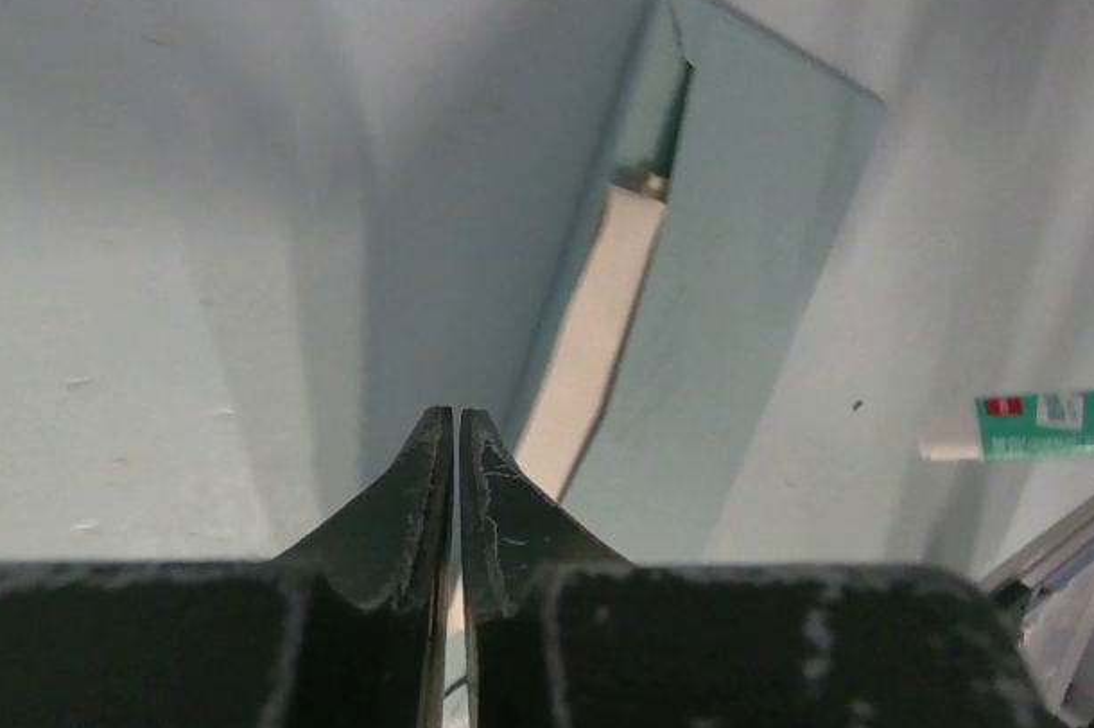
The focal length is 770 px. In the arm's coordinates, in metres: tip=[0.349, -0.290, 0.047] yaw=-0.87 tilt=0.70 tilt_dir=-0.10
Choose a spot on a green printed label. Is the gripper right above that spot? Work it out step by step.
Green printed label: pixel (1035, 425)
Where the gripper would land: (369, 358)
Gap right in the image ≈ 0.182 m
Gap up in the image ≈ -0.040 m
Image right, in the arm's axes = (cos(yaw), sin(yaw)) = (cos(-0.87), sin(-0.87)) = (0.645, -0.764)
Image up, in the arm's axes = (-sin(yaw), cos(yaw)) = (0.764, 0.645)
Move = gap right × image right + gap up × image up = 0.182 × (0.645, -0.764) + (-0.040) × (0.764, 0.645) = (0.087, -0.165) m
Target = tip + move = (0.349, -0.290) + (0.087, -0.165) = (0.436, -0.455) m
Length of the move = √(0.087² + (-0.165)²) = 0.187 m
Lined up (within 0.02 m)? 0.187 ≥ 0.02, so no
